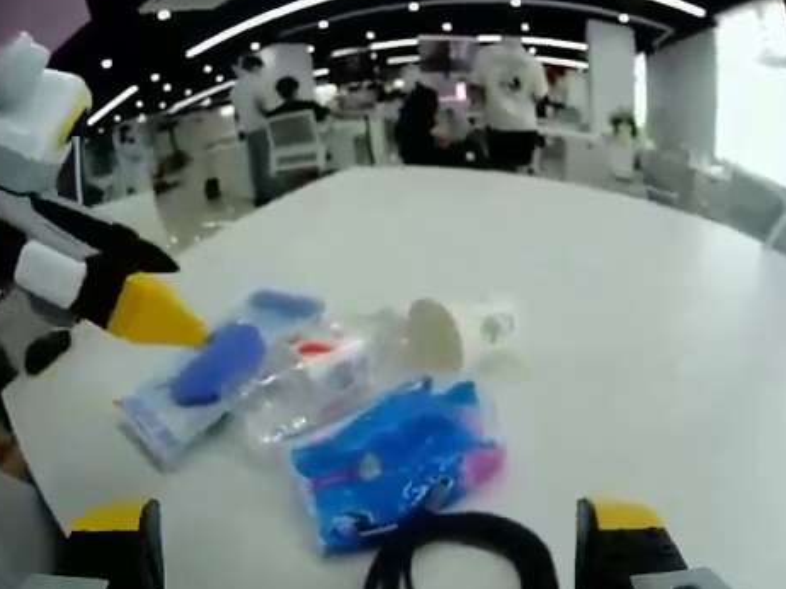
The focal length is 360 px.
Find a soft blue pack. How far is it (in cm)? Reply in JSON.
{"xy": [189, 395], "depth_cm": 29.6}
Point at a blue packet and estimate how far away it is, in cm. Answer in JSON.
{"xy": [415, 451], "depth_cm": 22.0}
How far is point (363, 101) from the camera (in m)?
2.87
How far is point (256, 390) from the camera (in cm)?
29.0
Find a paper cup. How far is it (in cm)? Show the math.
Location: (453, 336)
Edges: (462, 302), (462, 370)
Apparent size = 370 - 302 = 68 px
True size: about 5.1 cm
Distance from the camera = focal length * true size / apparent size = 360 * 5.1 / 68 = 27.0 cm
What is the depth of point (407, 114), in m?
2.12
